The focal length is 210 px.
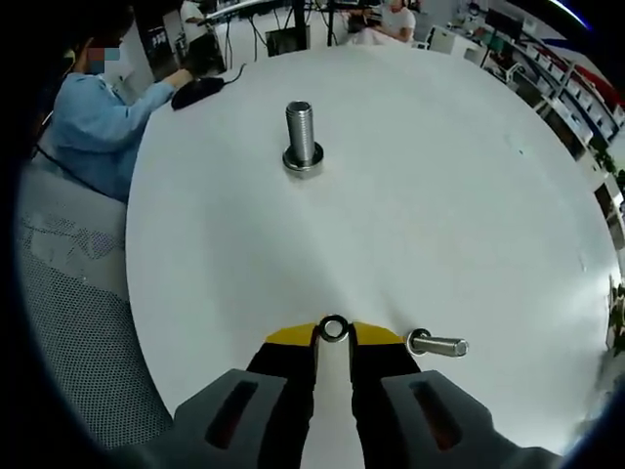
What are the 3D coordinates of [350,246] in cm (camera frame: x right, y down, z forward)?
(1.7, 1.0, 15.5)

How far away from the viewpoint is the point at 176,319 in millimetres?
126

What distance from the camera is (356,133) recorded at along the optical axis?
0.21m

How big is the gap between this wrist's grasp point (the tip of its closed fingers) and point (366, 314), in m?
0.02

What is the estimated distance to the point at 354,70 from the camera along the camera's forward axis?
11.59 inches

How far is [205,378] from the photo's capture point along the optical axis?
10.8cm

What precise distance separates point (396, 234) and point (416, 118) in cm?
18.1

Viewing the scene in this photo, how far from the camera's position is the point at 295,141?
0.488 feet

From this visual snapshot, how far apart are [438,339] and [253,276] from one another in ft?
0.43

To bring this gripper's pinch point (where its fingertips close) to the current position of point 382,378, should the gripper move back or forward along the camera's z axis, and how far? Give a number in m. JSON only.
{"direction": "back", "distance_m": 0.071}

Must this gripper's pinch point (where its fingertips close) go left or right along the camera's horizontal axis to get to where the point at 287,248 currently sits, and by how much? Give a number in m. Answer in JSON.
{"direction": "left", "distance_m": 0.041}

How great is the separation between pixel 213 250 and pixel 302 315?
0.293 feet

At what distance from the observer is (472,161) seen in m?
0.20

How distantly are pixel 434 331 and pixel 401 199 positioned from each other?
0.373 ft

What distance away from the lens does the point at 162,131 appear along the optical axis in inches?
9.23

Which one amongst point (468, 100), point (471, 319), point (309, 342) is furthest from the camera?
point (468, 100)

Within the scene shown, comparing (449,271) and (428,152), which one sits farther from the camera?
(428,152)

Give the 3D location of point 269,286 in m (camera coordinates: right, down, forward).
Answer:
(-0.042, 0.039, 0.141)

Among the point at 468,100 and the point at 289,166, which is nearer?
the point at 289,166

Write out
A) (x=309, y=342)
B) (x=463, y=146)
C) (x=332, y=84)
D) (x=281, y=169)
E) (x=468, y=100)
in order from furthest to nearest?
(x=468, y=100) > (x=332, y=84) > (x=463, y=146) > (x=281, y=169) > (x=309, y=342)

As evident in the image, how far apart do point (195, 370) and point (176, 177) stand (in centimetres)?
20.2

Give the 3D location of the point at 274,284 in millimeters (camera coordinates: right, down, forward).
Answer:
(-38, 37, 142)

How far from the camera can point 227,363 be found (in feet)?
0.38

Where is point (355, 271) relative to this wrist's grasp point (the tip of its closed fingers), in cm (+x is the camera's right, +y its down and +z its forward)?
(0.9, -2.8, 1.9)

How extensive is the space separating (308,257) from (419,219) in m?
0.10

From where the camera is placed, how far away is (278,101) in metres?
0.24

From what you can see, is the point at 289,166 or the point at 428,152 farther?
the point at 428,152
